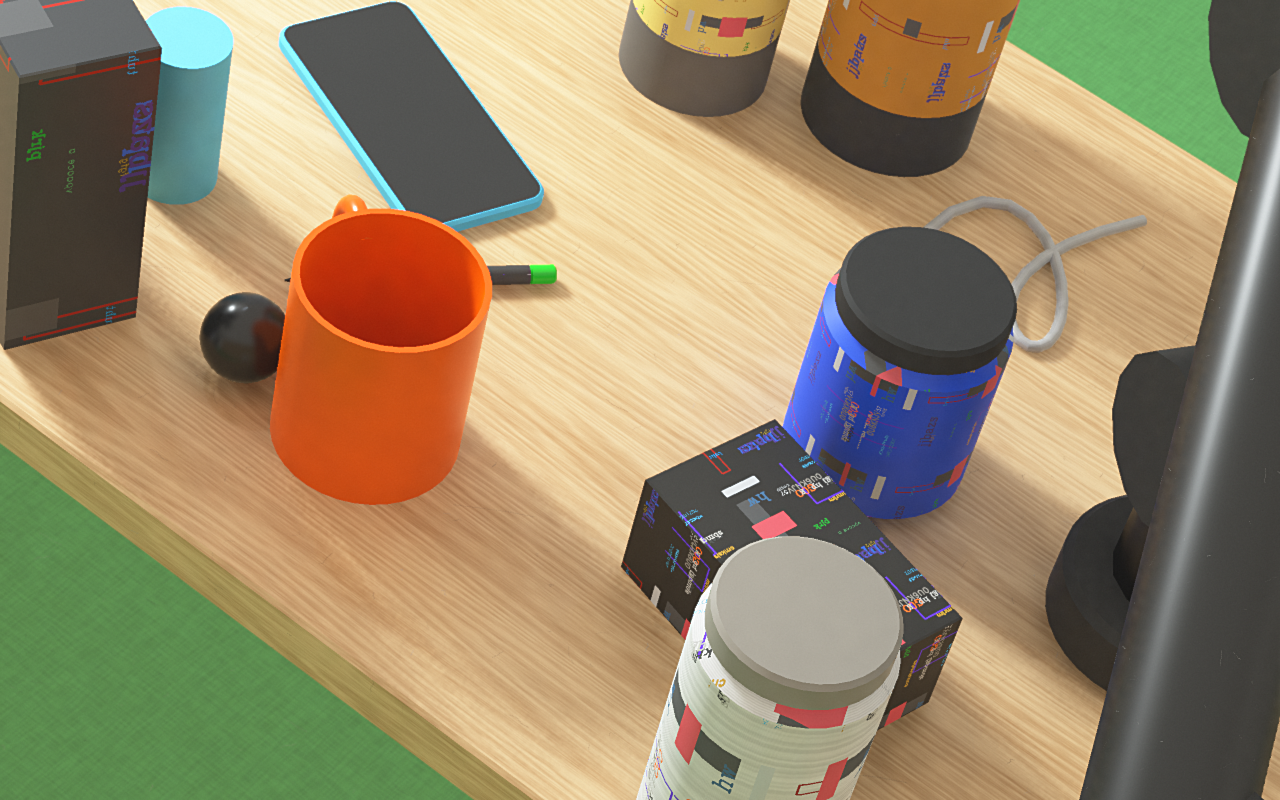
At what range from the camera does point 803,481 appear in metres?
1.35

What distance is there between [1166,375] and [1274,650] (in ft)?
0.74

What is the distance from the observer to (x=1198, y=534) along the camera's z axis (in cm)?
110.1

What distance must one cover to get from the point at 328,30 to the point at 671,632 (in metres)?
0.38

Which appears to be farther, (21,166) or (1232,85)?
(21,166)

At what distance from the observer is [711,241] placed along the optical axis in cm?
152.9

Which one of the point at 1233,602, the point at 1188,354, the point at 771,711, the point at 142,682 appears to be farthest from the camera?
the point at 142,682

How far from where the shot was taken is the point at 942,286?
1.38m

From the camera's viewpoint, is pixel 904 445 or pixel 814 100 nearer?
pixel 904 445

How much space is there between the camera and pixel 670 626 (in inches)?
53.74

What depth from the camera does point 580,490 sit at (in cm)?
140.8

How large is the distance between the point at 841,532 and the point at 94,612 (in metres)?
1.04

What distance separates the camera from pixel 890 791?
1327 millimetres

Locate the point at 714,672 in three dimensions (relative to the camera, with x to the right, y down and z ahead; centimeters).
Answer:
(2.7, 10.0, 118.5)

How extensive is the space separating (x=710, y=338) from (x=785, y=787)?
331 millimetres

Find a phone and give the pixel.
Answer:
(410, 116)

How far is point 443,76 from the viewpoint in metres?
1.56

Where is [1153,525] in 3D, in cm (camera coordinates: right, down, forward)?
(17.9, 4.4, 112.3)
